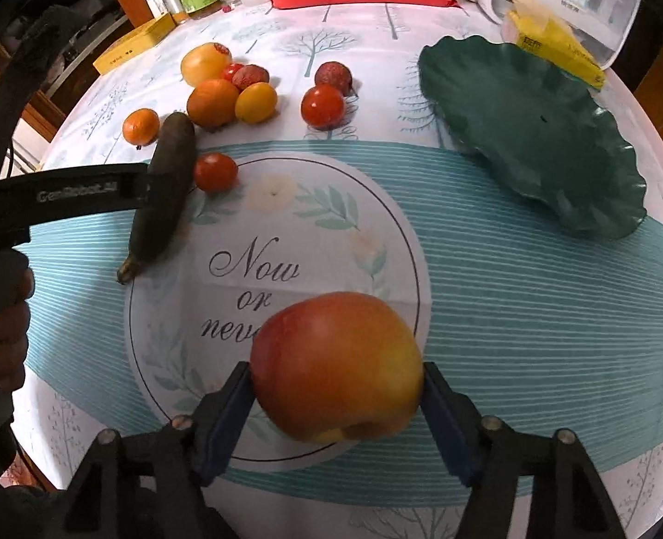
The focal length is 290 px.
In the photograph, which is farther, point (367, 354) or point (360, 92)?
point (360, 92)

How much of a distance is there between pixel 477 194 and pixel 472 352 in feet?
0.33

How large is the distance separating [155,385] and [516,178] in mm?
263

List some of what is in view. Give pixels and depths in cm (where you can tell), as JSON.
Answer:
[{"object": "white appliance", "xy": [561, 1]}, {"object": "yellow packet", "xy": [556, 47]}, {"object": "red-yellow apple", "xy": [335, 366], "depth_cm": 8.6}, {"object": "green leaf-shaped dish", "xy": [528, 130], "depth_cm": 17.1}]

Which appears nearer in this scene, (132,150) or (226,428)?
(226,428)

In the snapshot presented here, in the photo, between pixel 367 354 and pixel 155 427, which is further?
pixel 155 427

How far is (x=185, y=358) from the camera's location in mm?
150

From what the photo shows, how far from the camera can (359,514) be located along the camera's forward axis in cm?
11.2

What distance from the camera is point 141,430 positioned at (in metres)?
0.14

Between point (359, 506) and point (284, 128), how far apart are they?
0.845 ft

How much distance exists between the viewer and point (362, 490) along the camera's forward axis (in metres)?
0.12

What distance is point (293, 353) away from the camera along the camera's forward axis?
0.09 metres

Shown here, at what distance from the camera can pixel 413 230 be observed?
0.524 ft

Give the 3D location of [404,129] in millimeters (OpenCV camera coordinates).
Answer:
(52, -104, 185)

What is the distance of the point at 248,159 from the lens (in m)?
0.19

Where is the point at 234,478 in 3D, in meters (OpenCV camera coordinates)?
(-0.058, 0.120, 0.125)

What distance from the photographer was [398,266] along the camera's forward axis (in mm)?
154

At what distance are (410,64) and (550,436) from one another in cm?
32.3
